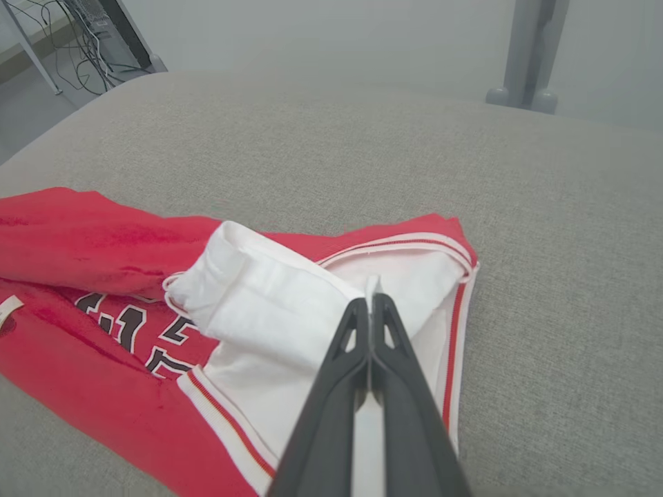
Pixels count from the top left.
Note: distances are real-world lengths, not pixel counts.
[INFO] range the spot at (478,450) to the spot at (282,71): 826 millimeters.
[INFO] the spot at (485,274)–the spot at (139,284) distance: 227 millimeters.
[INFO] range to the spot at (139,284): 238 millimeters.
[INFO] range the spot at (257,123) to the spot at (621,165): 338 millimeters.
[INFO] nearer the camera, the spot at (478,450) or the spot at (257,123): The spot at (478,450).
[INFO] lens-to-spot at (282,71) distance: 794 millimeters.
[INFO] the spot at (621,165) camera range: 242 millimeters.
